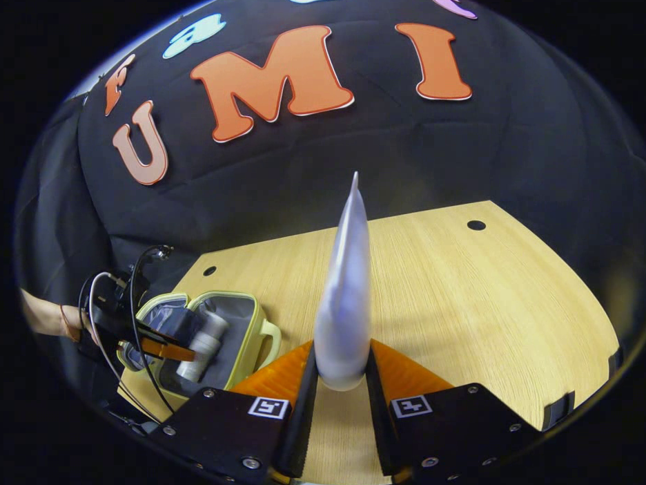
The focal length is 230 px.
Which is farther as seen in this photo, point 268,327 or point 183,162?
point 183,162

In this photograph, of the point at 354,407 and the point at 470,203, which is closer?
the point at 354,407

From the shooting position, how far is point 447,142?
18.43 inches

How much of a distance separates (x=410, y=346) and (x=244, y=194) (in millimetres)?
588

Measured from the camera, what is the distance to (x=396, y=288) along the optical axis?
0.43 m

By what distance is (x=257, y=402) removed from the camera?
0.07m

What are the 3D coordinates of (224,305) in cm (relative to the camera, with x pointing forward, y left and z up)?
(46.9, 23.5, -16.8)

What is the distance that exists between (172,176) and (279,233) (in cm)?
41.4

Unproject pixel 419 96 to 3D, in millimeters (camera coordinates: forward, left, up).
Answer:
(380, -224, 399)

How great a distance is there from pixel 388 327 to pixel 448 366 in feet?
0.45

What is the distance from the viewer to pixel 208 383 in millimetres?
309

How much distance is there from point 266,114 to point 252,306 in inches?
19.17

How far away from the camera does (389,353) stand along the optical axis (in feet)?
0.38

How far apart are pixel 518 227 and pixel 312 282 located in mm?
611

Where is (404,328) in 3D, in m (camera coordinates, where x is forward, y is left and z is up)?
(0.340, -0.140, -0.170)

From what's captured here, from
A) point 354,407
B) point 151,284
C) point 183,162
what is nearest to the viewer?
point 354,407

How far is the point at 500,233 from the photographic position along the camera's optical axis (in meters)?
0.46

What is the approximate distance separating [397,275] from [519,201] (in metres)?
0.63

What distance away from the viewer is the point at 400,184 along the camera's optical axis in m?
0.58

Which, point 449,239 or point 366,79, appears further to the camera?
point 449,239

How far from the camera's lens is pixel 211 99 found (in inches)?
14.64

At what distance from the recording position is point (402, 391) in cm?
7.6

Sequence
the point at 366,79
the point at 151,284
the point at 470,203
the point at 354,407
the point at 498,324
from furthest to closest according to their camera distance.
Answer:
the point at 151,284 > the point at 470,203 > the point at 366,79 > the point at 498,324 > the point at 354,407
